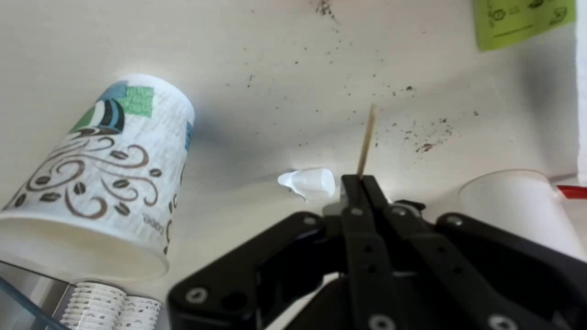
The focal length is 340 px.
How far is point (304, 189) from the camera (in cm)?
29.3
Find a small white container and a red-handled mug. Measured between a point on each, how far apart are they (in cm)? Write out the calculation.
Small white container: pixel (312, 183), depth: about 28.8 cm
Red-handled mug: pixel (518, 211), depth: about 27.0 cm
Offset across the image: about 16.6 cm
Depth offset = 28.8 - 27.0 = 1.8 cm
Total distance = sqrt(offset across the image^2 + depth offset^2) = sqrt(16.6^2 + 1.8^2) = 16.7 cm
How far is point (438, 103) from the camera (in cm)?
22.6
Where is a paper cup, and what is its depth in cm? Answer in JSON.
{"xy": [106, 174], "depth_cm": 16.9}
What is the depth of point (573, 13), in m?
0.17
